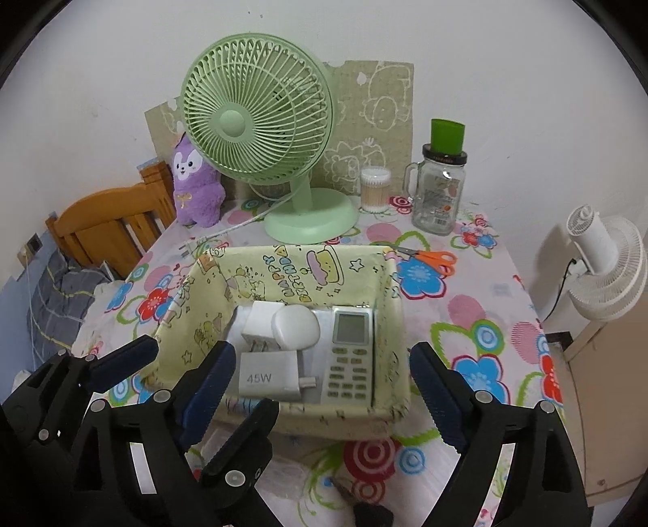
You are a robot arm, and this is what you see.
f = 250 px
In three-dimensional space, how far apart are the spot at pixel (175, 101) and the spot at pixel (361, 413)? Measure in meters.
about 0.636 m

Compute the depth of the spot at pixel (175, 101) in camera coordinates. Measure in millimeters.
about 378 mm

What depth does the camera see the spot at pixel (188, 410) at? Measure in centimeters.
about 6.5 cm

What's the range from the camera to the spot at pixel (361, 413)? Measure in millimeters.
about 125 mm

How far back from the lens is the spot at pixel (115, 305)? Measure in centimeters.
about 34.2 cm

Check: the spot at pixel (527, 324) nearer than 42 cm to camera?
yes

